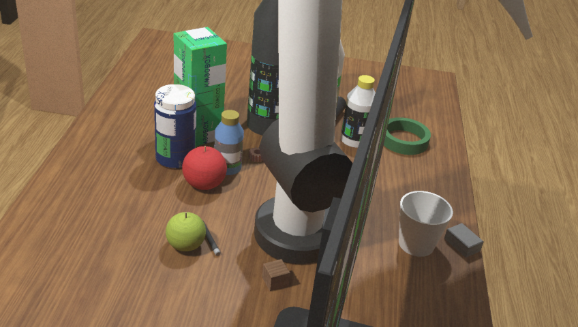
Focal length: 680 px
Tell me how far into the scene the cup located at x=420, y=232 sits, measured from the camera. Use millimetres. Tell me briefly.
1047 mm from the camera.
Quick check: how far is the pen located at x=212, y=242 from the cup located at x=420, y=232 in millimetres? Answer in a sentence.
It comes to 321 mm.
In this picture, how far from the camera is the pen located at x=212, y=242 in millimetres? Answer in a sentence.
That's 1056 mm.
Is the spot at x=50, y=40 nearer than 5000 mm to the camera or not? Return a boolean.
True
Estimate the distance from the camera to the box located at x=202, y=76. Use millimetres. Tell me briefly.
Looks like 1194 mm.
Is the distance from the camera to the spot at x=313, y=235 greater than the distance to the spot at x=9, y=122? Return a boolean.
False
